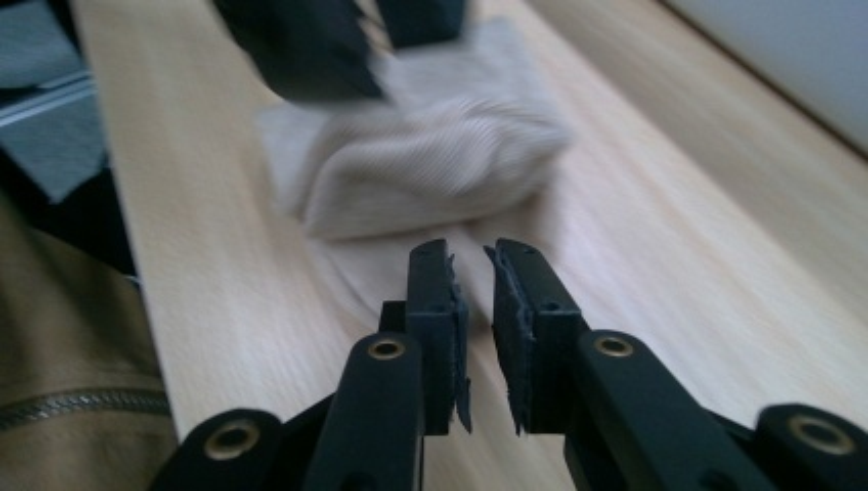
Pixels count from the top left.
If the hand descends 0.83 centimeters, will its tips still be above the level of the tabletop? Yep.
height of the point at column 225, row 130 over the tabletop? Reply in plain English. It's 0.0 centimeters up.
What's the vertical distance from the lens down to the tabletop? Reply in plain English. The camera is at 12.3 centimeters.
